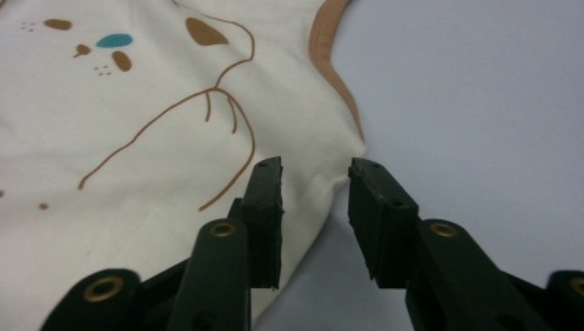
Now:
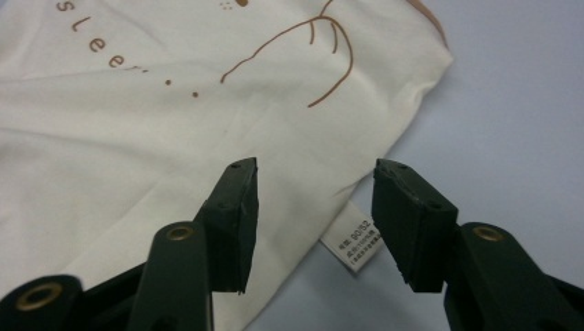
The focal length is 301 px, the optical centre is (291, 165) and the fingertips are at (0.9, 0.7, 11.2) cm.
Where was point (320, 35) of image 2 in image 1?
[217, 109]
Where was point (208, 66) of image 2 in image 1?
[70, 160]
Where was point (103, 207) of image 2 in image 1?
out of view
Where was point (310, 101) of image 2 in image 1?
[202, 202]
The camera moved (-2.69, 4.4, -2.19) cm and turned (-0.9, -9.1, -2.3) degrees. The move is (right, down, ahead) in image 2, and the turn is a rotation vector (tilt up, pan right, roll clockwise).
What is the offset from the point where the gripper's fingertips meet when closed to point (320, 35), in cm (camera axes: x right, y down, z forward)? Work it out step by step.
Match in image 1: (217, 109)
Lens distortion: small
With the camera's turn undone = (217, 109) rotated by (0.9, 9.1, 2.3) degrees = (268, 104)
Parallax in y = 104 − 35 = 69 px
Pixels from centre = 104 − 165 = -61 px
Depth = (focal length × move down − pixels from centre × move ahead) ÷ parallax = (301 × 4.4 − (-61) × (-2.19)) ÷ 69 = (1324.4 − 133.59) ÷ 69 = 1190.81 ÷ 69 = 17.3 cm
Right of the camera = (x − centre x) × depth ÷ focal length = (320 − 291) × 17.3 ÷ 301 = 1.7 cm
Down from the camera = (y − centre y) × depth ÷ focal length = (35 − 165) × 17.3 ÷ 301 = -7.5 cm
Offset = (right, down, depth) − fingertips = (1.7, -7.5, 17.3) − (0.9, 0.7, 11.2) = (0.8, -8.2, 6.1) cm
Between the fingers? no
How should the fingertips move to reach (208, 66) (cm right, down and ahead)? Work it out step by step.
Match in image 1: (70, 160)
Lens distortion: small
With the camera's turn undone = (70, 160) rotated by (0.9, 9.1, 2.3) degrees = (137, 149)
Parallax in y = 149 − 66 = 83 px
Pixels from centre = 149 − 165 = -16 px
Depth = (focal length × move down − pixels from centre × move ahead) ÷ parallax = (301 × 4.4 − (-16) × (-2.19)) ÷ 83 = (1324.4 − 35.04) ÷ 83 = 1289.36 ÷ 83 = 15.5 cm
Right of the camera = (x − centre x) × depth ÷ focal length = (208 − 291) × 15.5 ÷ 301 = -4.3 cm
Down from the camera = (y − centre y) × depth ÷ focal length = (66 − 165) × 15.5 ÷ 301 = -5.1 cm
Offset = (right, down, depth) − fingertips = (-4.3, -5.1, 15.5) − (0.9, 0.7, 11.2) = (-5.2, -5.8, 4.3) cm
Between the fingers? no
